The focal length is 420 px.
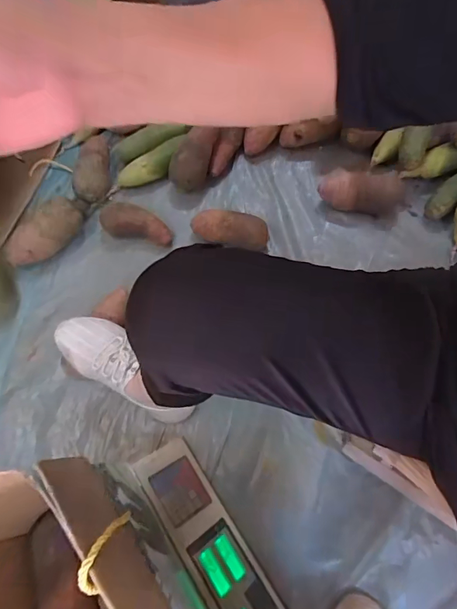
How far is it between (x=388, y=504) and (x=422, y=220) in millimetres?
520

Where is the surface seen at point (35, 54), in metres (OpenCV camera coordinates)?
(-0.085, -0.111, 0.186)

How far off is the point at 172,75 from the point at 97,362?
19.96 inches

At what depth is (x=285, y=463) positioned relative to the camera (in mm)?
705

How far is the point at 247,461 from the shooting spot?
705mm

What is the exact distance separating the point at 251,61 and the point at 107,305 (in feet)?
1.941

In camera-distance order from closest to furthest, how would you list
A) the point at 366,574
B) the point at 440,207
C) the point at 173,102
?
the point at 173,102 < the point at 366,574 < the point at 440,207

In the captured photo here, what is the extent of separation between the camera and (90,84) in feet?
0.667

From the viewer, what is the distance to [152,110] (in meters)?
0.234

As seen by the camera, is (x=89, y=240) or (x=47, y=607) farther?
(x=89, y=240)

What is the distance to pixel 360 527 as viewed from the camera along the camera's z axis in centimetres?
65.9

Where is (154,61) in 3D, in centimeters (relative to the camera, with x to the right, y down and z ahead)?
(-3.9, -12.8, 21.5)

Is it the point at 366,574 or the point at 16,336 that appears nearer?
the point at 366,574

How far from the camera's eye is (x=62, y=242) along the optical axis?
810 mm

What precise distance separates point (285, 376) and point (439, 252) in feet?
1.970

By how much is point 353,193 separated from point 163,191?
0.385 m

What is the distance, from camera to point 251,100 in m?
0.253

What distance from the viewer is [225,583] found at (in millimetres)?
600

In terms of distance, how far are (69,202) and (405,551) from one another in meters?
0.822

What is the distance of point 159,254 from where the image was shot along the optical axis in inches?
31.93

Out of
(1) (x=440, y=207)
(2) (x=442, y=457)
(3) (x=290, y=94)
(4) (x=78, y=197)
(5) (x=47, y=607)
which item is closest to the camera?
(3) (x=290, y=94)

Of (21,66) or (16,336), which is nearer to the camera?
(21,66)

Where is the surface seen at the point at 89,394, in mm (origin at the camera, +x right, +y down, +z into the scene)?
(-237, 151, 768)
